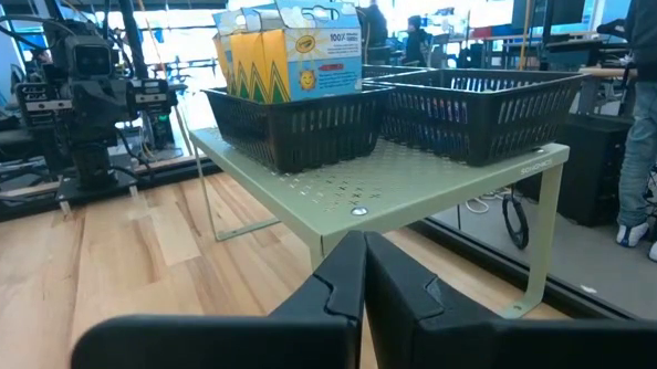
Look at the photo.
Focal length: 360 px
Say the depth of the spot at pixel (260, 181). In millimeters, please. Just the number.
253
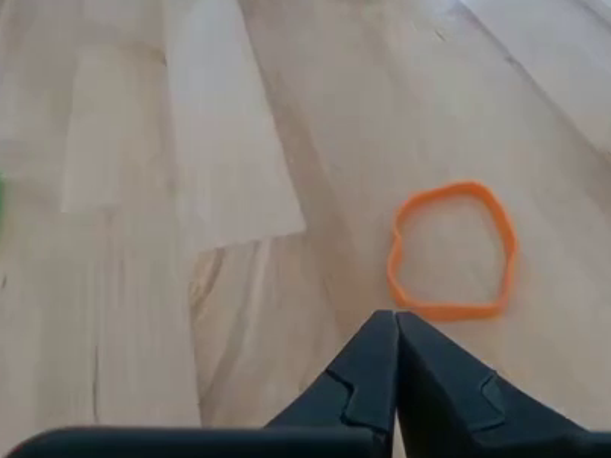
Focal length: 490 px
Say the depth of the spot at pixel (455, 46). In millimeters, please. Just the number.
276
